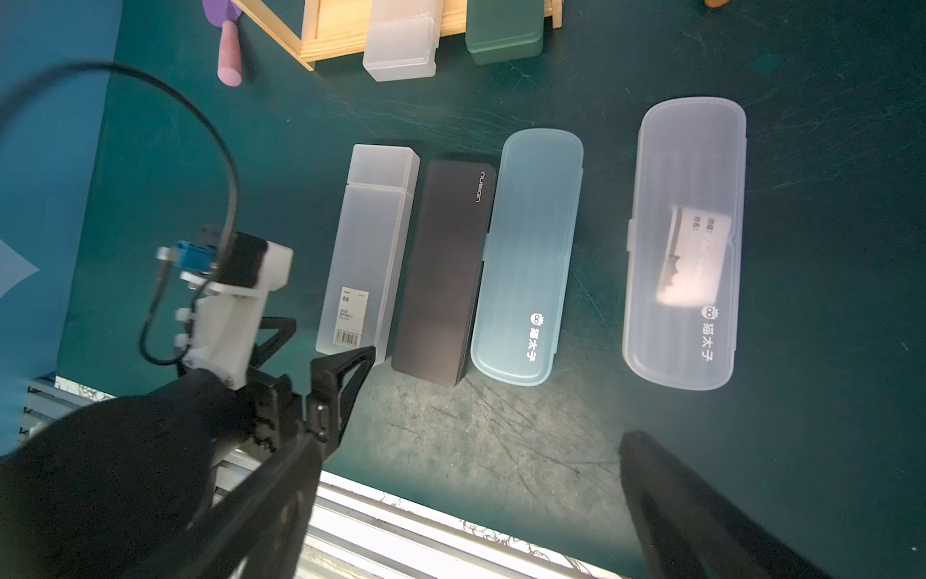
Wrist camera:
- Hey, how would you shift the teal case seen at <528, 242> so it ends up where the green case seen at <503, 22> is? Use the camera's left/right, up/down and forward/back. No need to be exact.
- 24 millimetres left, 184 millimetres up, 4 millimetres back.
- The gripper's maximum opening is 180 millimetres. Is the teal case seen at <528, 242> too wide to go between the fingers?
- No.
